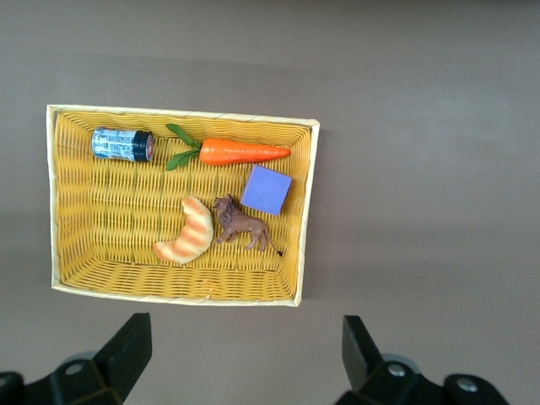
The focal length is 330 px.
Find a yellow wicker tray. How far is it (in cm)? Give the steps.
Position in the image: (56, 203)
Endpoints: (50, 200), (307, 215)
Apparent size = sqrt((307 - 50)^2 + (215 - 200)^2) = 257 px
True size ≈ 38.4 cm
Distance = focal length * true size / apparent size = 330 * 38.4 / 257 = 49.3 cm
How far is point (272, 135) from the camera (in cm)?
51.0
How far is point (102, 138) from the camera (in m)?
0.478
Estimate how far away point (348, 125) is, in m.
0.546
